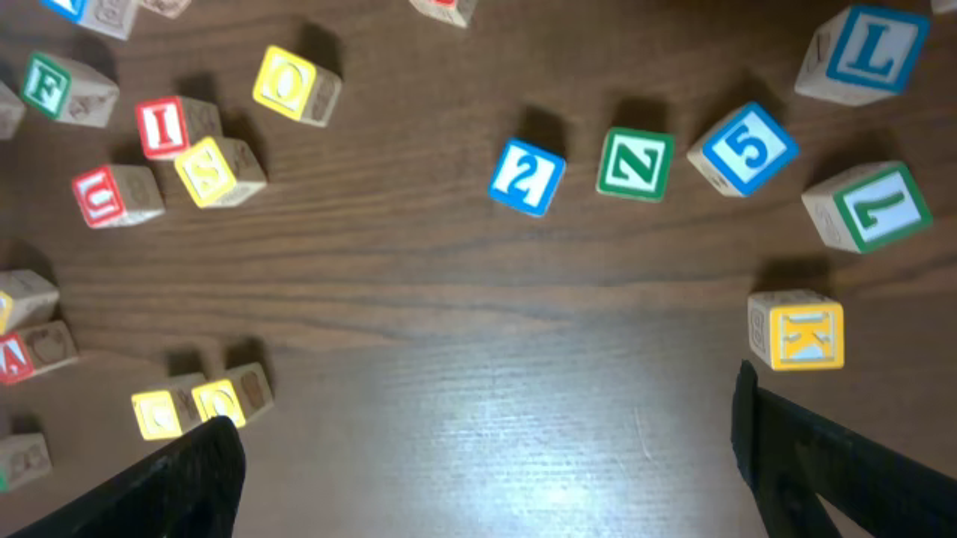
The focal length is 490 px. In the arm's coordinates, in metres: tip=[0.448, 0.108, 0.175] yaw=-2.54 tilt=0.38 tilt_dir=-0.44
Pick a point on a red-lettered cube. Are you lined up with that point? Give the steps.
Red-lettered cube: at (177, 120)
Going straight down, the gripper lands at: (540, 296)
Offset right in the picture ≈ -0.198 m
Offset up in the picture ≈ 0.096 m
Picture right, in the arm's axes = (cos(yaw), sin(yaw)) = (cos(-2.54), sin(-2.54)) = (-0.824, -0.566)
Picture up, in the arm's axes = (-sin(yaw), cos(yaw)) = (0.566, -0.824)
Move = offset right * picture right + offset up * picture up = -0.198 * (-0.824, -0.566) + 0.096 * (0.566, -0.824) = (0.217, 0.033) m
New position = tip + move = (0.448, 0.108) + (0.217, 0.033) = (0.665, 0.141) m
Distance to move = sqrt(0.217^2 + 0.033^2) = 0.219 m
Lined up (within 0.02 m)? 0.219 >= 0.02, so no
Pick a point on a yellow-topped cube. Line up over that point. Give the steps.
Yellow-topped cube: at (796, 319)
Going straight down, the gripper lands at: (540, 296)
Offset right in the picture ≈ 0.119 m
Offset up in the picture ≈ -0.002 m
Picture right, in the arm's axes = (cos(yaw), sin(yaw)) = (cos(-2.54), sin(-2.54)) = (-0.824, -0.566)
Picture up, in the arm's axes = (-sin(yaw), cos(yaw)) = (0.566, -0.824)
Move = offset right * picture right + offset up * picture up = 0.119 * (-0.824, -0.566) + (-0.002) * (0.566, -0.824) = (-0.099, -0.066) m
New position = tip + move = (0.448, 0.108) + (-0.099, -0.066) = (0.349, 0.042) m
Distance to move = sqrt((-0.099)^2 + (-0.066)^2) = 0.119 m
Lined up to begin with (within 0.02 m)? 0.119 >= 0.02, so no
